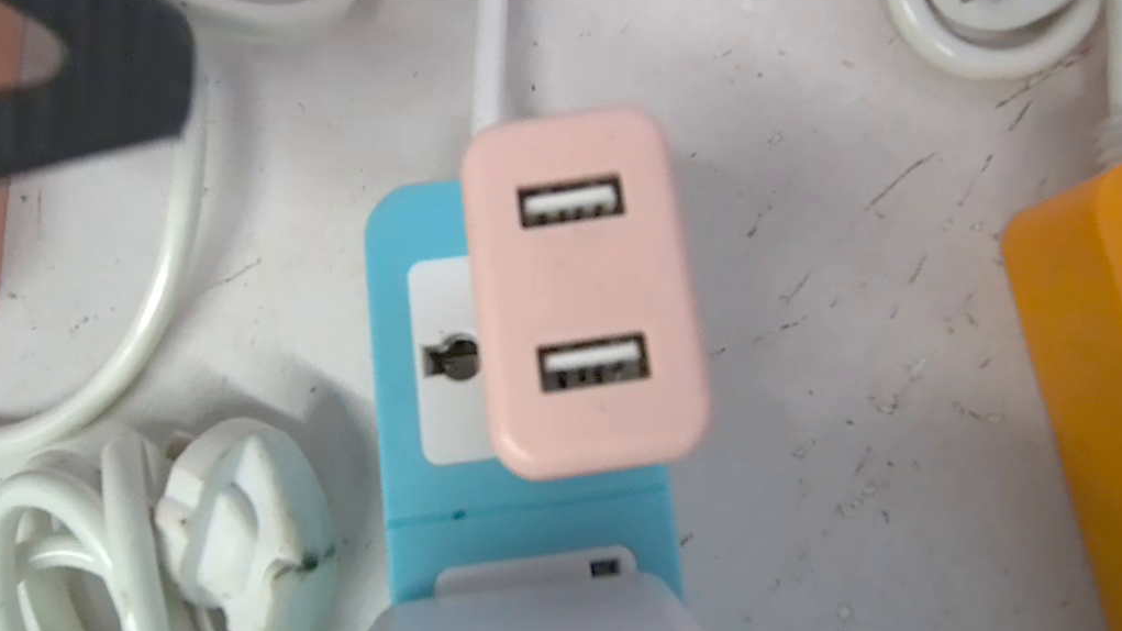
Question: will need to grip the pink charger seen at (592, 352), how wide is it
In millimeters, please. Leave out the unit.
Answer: 26

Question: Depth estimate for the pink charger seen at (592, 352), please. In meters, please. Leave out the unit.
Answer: 0.089

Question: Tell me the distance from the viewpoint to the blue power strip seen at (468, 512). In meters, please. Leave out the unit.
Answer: 0.125

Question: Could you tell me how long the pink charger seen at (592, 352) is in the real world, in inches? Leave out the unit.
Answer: 1.7

